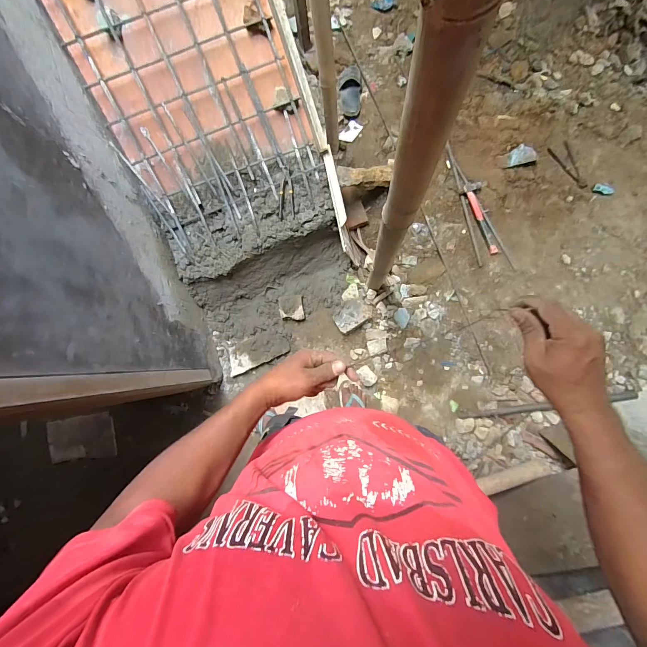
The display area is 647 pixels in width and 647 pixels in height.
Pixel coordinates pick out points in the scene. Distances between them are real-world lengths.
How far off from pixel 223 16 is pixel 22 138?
34.21 inches

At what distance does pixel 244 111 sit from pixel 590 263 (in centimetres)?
153.9

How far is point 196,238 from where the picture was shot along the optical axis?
54.20 inches

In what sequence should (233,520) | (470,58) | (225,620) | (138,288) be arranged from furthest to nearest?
(138,288)
(470,58)
(233,520)
(225,620)

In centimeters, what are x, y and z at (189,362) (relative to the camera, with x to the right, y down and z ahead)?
(-48.8, 14.0, 119.1)

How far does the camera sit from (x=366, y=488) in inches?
12.42

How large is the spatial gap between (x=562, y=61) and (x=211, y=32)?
164.1 cm

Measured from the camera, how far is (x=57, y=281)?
2.250 feet

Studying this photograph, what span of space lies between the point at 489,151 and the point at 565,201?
0.384 metres

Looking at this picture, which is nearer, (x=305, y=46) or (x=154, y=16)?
(x=154, y=16)

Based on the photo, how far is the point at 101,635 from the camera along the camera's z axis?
187mm

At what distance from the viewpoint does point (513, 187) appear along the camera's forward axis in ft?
4.887

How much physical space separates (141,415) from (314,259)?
106.7cm

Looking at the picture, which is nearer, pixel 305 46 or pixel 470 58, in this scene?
pixel 470 58

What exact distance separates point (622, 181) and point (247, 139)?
5.248 ft

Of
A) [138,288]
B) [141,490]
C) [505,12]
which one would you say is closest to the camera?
[141,490]

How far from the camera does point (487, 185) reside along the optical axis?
4.920 ft

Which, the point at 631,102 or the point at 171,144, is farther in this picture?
the point at 631,102

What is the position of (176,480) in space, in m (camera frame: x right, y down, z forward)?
(-0.179, 0.189, 0.400)

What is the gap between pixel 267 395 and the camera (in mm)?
476

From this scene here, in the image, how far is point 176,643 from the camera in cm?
17.4

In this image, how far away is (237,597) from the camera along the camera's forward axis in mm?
199

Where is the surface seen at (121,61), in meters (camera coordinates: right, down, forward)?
(-0.738, -0.954, 1.163)
